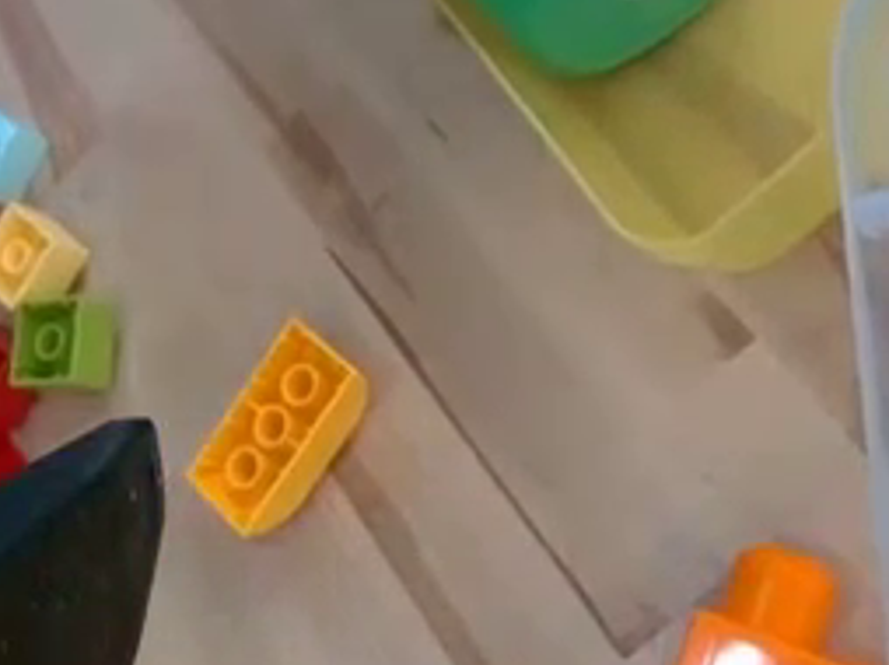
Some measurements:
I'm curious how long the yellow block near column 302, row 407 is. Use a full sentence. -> Tip to tip, the yellow block near column 302, row 407 measures about 63 mm.
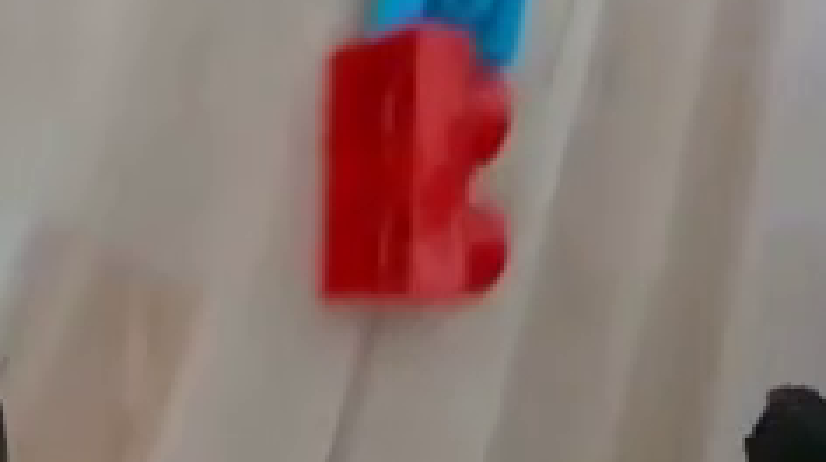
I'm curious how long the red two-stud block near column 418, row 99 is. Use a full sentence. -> Tip to tip, the red two-stud block near column 418, row 99 measures about 62 mm.
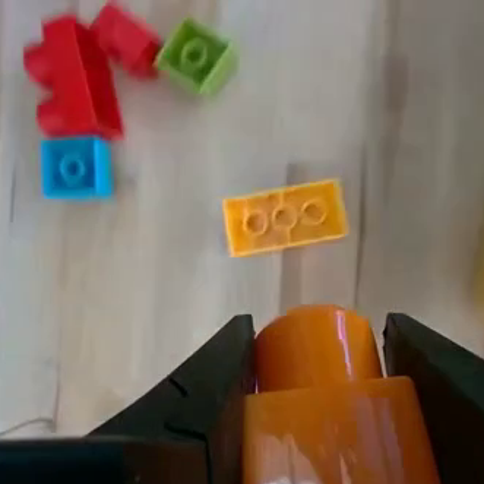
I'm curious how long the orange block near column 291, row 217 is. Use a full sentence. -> Tip to tip, the orange block near column 291, row 217 measures about 64 mm.
